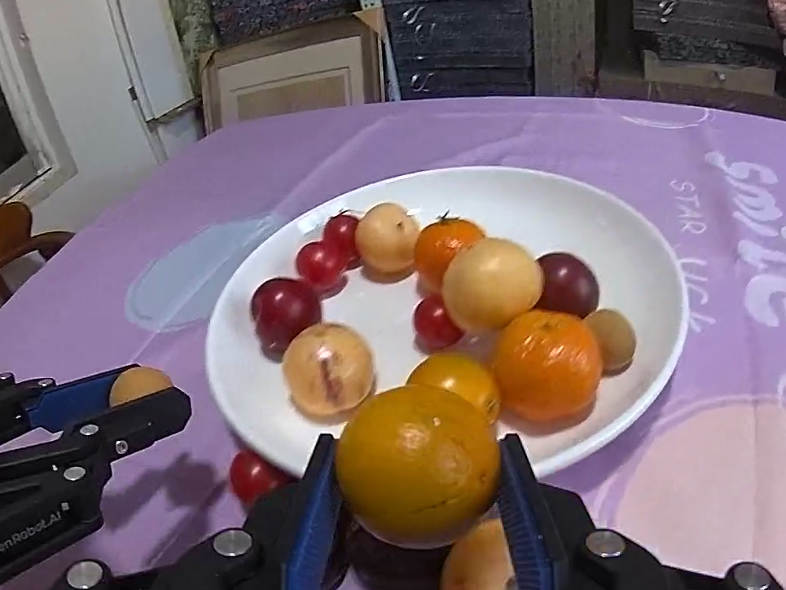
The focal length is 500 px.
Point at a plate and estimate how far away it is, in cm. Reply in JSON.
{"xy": [539, 209], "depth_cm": 32.8}
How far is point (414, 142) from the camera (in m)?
0.519
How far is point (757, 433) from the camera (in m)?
0.196
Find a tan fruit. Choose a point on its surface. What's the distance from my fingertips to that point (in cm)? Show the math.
Where the fingertips would meet: at (420, 464), depth ~ 12.9 cm
Tan fruit: at (494, 279), depth ~ 21.7 cm
Ahead = object depth - fingertip depth = 21.7 - 12.9 = 8.8 cm
Right of the fingertips ~ 3.3 cm
Down from the fingertips ~ -5.7 cm
Straight-line distance = sqrt(ahead**2 + right**2 + down**2) = sqrt(8.8**2 + 3.3**2 + (-5.7)**2) = 11.0 cm
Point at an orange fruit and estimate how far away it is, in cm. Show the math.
Pixel: (548, 353)
Edges: (492, 365), (602, 365)
Apparent size = 602 - 492 = 110 px
Actual size ~ 4.7 cm
Depth = focal length * actual size / apparent size = 500 * 4.7 / 110 = 21.4 cm
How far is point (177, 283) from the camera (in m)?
0.387
